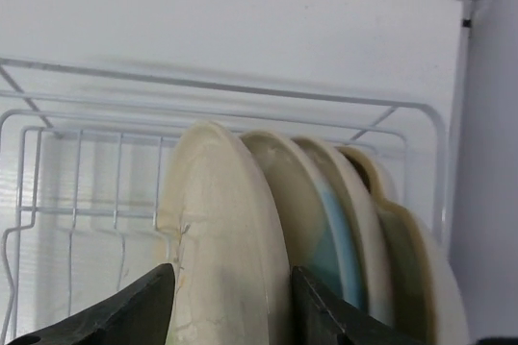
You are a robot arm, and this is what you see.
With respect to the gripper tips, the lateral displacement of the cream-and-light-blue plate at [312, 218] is 0.033 m to the right.
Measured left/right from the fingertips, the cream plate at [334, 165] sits 0.044 m to the right.
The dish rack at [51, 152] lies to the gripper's left.
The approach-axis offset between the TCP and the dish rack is 0.159 m.
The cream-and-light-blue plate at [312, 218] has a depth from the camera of 0.155 m.
